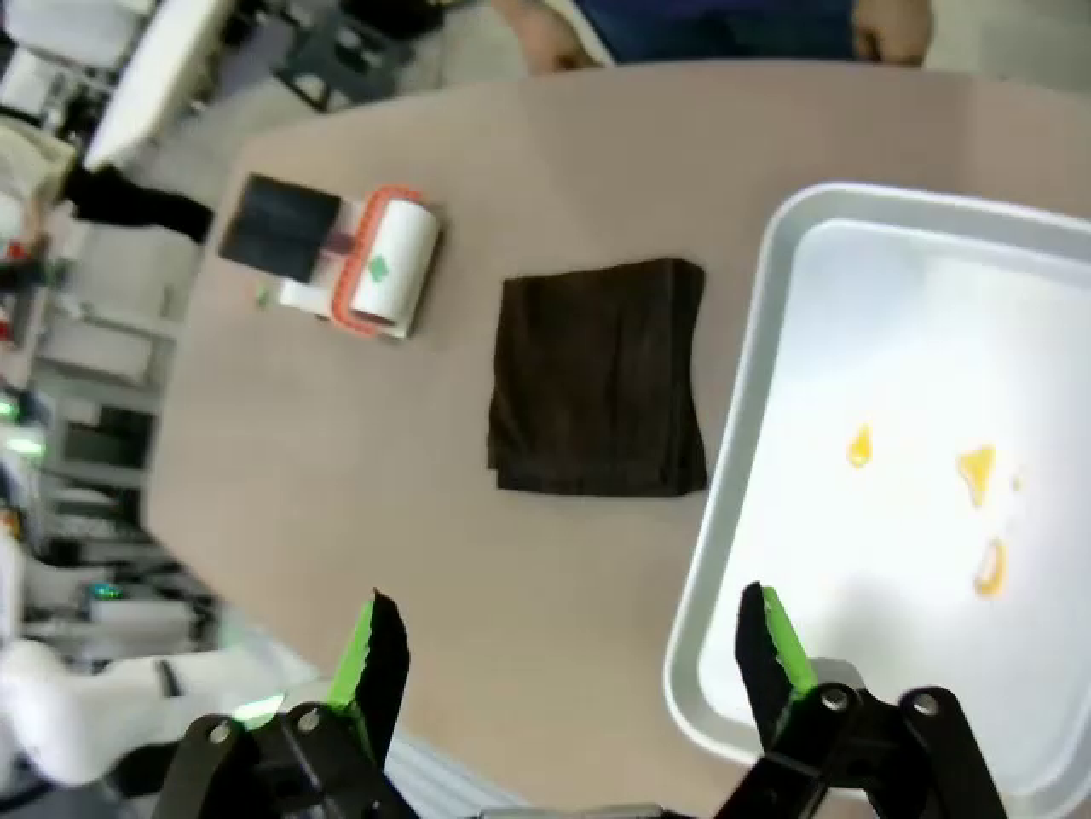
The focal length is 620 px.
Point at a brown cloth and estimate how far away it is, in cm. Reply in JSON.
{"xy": [592, 417], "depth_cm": 42.3}
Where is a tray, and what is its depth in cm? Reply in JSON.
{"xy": [917, 316], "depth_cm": 33.1}
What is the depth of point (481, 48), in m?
1.629
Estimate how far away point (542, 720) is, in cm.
41.8
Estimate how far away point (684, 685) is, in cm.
35.2
